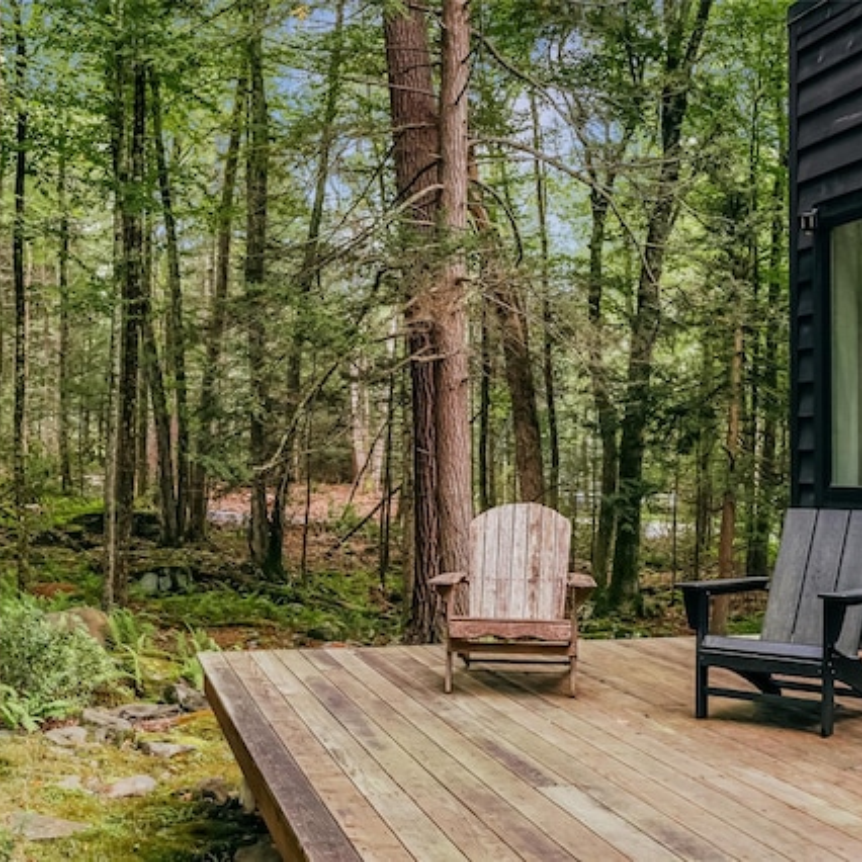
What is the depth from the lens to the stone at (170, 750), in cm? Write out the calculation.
Edge pixels: (138, 748), (194, 750)
Actual size across the view: about 29.8 cm
Size in the image = sqrt((194 - 138)^2 + (750 - 748)^2) = 56 px
Focal length: about 1010 px
Distance = focal length * actual size / size in the image = 1010 * 29.8 / 56 = 537.5 cm
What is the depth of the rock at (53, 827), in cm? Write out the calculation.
Edge pixels: (9, 825), (88, 826)
Actual size across the view: about 31.5 cm
Size in the image = sqrt((88 - 9)^2 + (826 - 825)^2) = 79 px
Distance = focal length * actual size / size in the image = 1010 * 31.5 / 79 = 402.7 cm
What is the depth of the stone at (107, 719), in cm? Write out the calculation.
Edge pixels: (82, 711), (133, 729)
Actual size across the view: about 32.0 cm
Size in the image = sqrt((133 - 82)^2 + (729 - 711)^2) = 54 px
Distance = focal length * actual size / size in the image = 1010 * 32.0 / 54 = 598.5 cm
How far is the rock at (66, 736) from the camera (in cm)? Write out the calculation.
Edge pixels: (46, 738), (88, 732)
Actual size across the view: about 23.0 cm
Size in the image = sqrt((88 - 46)^2 + (738 - 732)^2) = 42 px
Distance = focal length * actual size / size in the image = 1010 * 23.0 / 42 = 553.1 cm
